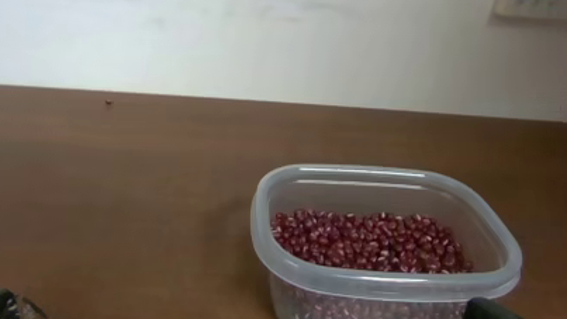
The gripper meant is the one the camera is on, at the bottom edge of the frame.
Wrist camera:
Prompt: In which lateral direction, left or right, does the beans at (369, 239) sit relative to the gripper?
a: left
b: right
Response: b

Prompt: What forward advance puts the fingertips level with the beans at (369, 239)?
a: 194 mm
b: 22 mm
c: 94 mm
d: 46 mm
Response: a

